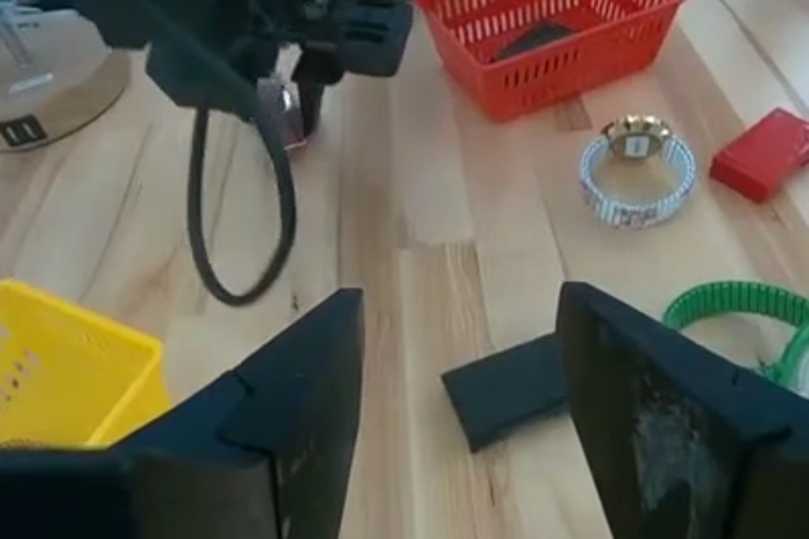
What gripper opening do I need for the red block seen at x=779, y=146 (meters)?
0.035 meters
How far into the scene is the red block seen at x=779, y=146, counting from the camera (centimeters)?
36.9 centimeters
